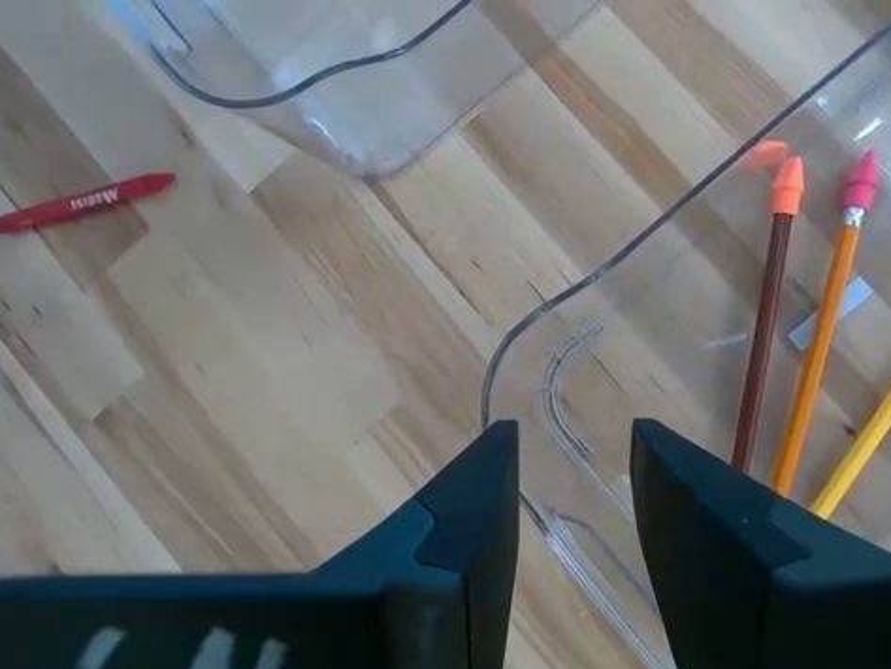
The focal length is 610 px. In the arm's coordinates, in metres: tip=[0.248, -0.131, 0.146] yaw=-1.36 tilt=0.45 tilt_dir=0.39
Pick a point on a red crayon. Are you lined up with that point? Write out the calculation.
Red crayon: at (95, 200)
Spot straight below the gripper: (582, 414)
Error right in the image ≈ -0.226 m
Error up in the image ≈ 0.099 m
Image right, in the arm's axes = (cos(yaw), sin(yaw)) = (cos(-1.36), sin(-1.36)) = (0.209, -0.978)
Image up, in the arm's axes = (-sin(yaw), cos(yaw)) = (0.978, 0.209)
Move = error right × image right + error up × image up = -0.226 × (0.209, -0.978) + 0.099 × (0.978, 0.209) = (0.050, 0.242) m
Goal = tip + move = (0.248, -0.131) + (0.050, 0.242) = (0.298, 0.111) m
Length of the move = √(0.050² + 0.242²) = 0.247 m
Lined up (within 0.02 m)? 0.247 ≥ 0.02, so no
